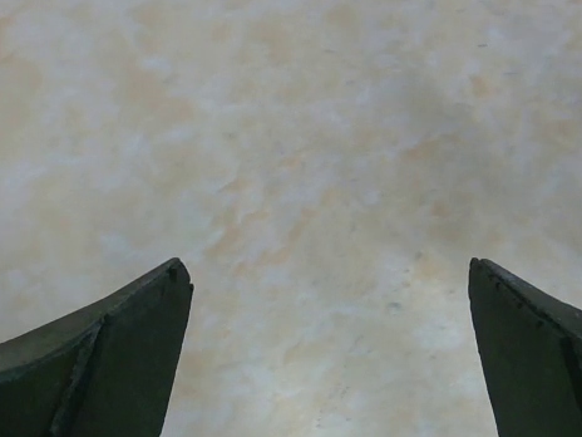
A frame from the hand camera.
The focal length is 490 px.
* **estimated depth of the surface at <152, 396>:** 4.8 inches
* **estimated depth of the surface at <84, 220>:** 13.7 inches
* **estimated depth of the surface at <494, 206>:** 14.9 inches
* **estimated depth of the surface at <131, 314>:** 4.3 inches
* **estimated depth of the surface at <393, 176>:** 14.7 inches
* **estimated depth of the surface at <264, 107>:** 14.7 inches
